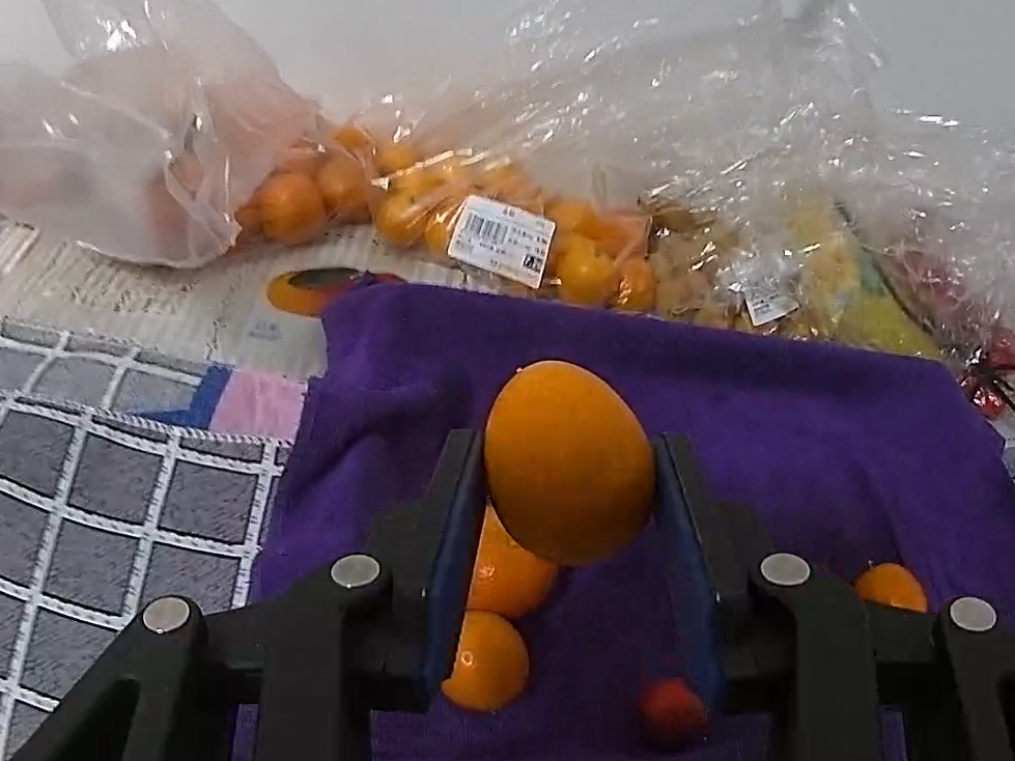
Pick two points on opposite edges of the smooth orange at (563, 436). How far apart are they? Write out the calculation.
Real size ≈ 3.8 cm
Opposite edges: (551, 361), (585, 563)
Size in pixels = √((585 - 551)² + (563 - 361)²) = 205 px
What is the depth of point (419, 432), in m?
0.239
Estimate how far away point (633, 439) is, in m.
0.111
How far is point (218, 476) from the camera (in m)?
0.218
